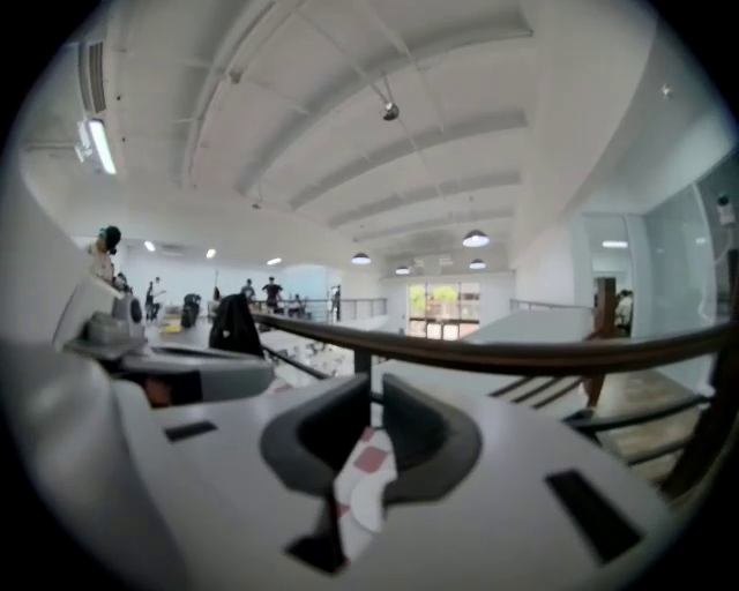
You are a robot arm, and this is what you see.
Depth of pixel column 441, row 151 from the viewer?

2.37 m

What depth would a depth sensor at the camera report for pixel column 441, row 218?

4.48 m

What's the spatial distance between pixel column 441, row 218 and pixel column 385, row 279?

3.03 m

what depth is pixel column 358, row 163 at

2.93 m

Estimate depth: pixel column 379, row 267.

6.49 m

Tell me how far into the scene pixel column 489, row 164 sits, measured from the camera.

2.43 m

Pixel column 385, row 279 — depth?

6.59 m

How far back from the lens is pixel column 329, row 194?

3.82 m

